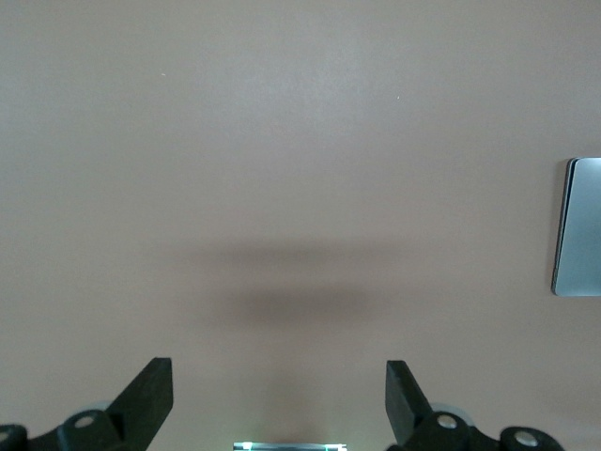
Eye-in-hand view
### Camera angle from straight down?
roughly 11°

